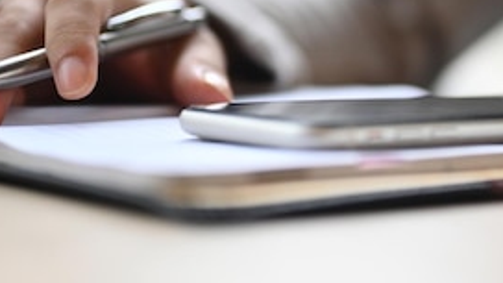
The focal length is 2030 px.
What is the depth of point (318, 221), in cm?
54.8
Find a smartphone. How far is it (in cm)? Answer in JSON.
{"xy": [396, 123], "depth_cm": 59.8}
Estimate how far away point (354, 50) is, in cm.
104.1
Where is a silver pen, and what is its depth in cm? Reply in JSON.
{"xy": [108, 45], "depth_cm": 70.7}
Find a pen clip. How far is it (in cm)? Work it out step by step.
Position in the image: (145, 13)
Endpoints: (106, 24), (184, 0)
Size in pixels = √((184 − 106)² + (24 − 0)²) = 82 px
True size ≈ 3.0 cm
Depth = focal length × true size / size in pixels = 2030 × 3.0 / 82 = 74.3 cm
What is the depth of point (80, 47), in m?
0.68
